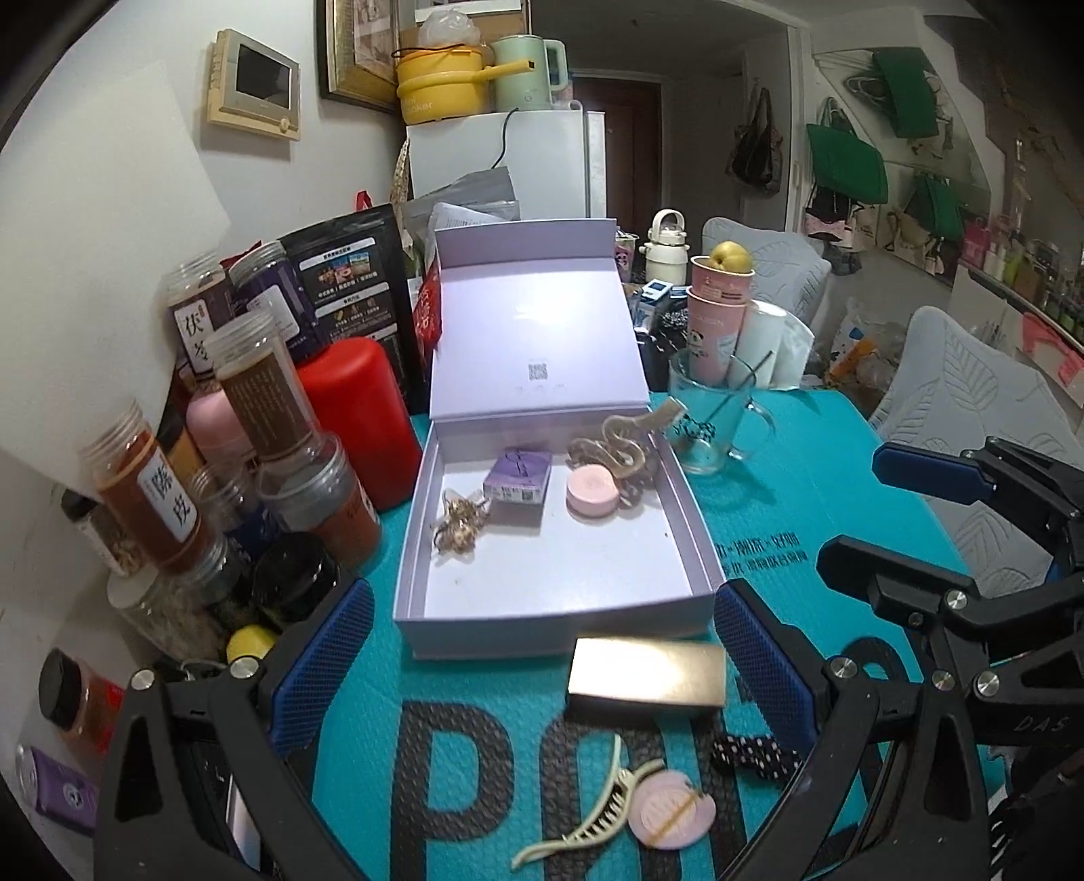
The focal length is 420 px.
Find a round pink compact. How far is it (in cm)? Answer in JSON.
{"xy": [589, 490], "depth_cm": 36.8}
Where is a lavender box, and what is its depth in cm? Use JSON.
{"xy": [536, 356], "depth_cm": 42.7}
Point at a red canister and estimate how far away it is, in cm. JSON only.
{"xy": [351, 387], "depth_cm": 31.5}
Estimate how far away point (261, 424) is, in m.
0.246
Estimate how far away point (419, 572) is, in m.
0.307
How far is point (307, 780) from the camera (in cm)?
19.1
